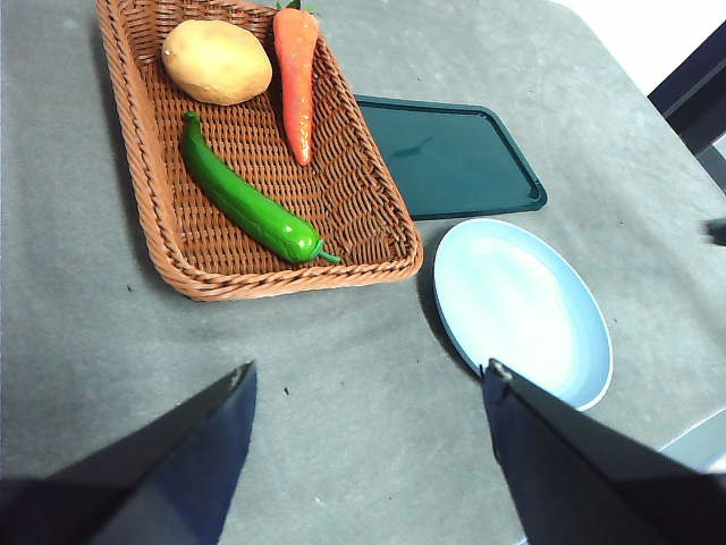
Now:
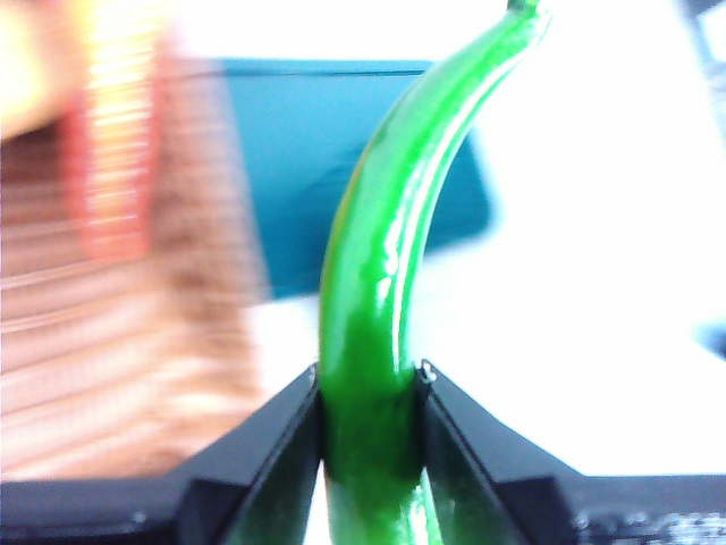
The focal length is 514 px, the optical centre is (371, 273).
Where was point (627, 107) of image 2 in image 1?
[652, 154]
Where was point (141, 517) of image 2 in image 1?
on the gripper
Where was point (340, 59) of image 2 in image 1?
[433, 101]
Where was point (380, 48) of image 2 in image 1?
[457, 99]
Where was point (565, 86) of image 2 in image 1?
[596, 136]
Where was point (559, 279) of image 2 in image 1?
[620, 254]
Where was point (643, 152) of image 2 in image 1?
[674, 184]
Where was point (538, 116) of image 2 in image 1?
[578, 150]
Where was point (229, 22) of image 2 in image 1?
[366, 77]
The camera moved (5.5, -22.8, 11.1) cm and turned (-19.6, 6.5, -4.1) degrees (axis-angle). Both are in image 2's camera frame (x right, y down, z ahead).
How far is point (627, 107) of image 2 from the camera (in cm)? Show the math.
Match in image 1: (652, 154)
Lens distortion: small
Without the rotation = (652, 154) rotated by (19.6, -6.5, 4.1) degrees = (628, -20)
Disparity in y = -20 - 107 = -127 px
Pixels from centre = -20 - 273 = -293 px
Depth = (focal length * move down - pixels from centre * move ahead) / disparity = (514 * (-22.8) - (-293) * 11.1) / (-127) = (-11719.2 - (-3252.3)) / (-127) = -8466.9 / (-127) = 66.7 cm
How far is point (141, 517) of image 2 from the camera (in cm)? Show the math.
Match in image 1: it moves with the camera, so can't triangulate
Estimated depth ~ 7.0 cm
